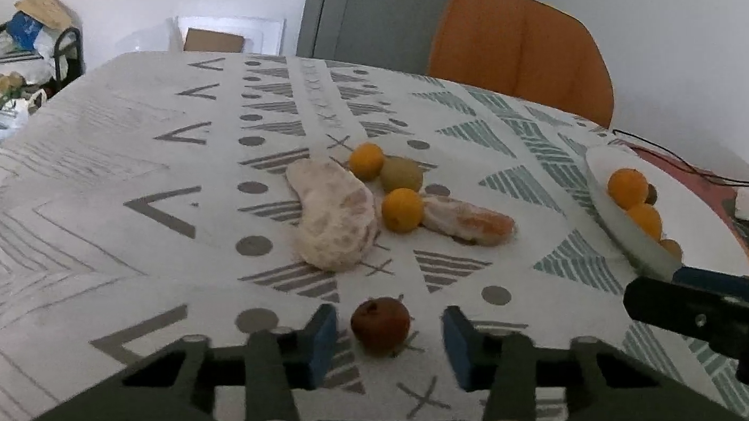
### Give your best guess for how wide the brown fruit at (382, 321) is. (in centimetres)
Around 2.4 cm across.

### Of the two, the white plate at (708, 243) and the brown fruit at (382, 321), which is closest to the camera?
The brown fruit is closer to the camera.

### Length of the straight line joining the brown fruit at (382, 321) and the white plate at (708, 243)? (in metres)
Best guess: 0.359 m.

